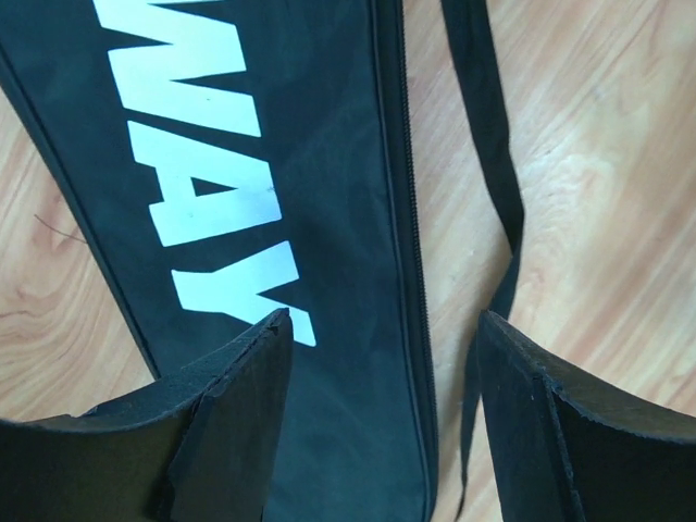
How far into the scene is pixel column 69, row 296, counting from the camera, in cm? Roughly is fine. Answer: 22 cm
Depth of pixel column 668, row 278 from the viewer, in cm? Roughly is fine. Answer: 21 cm
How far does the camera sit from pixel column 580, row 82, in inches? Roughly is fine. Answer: 8 in
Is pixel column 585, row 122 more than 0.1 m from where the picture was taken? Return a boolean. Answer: true
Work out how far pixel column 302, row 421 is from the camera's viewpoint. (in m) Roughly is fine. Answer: 0.20 m
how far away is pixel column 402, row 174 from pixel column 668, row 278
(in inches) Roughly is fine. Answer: 5 in
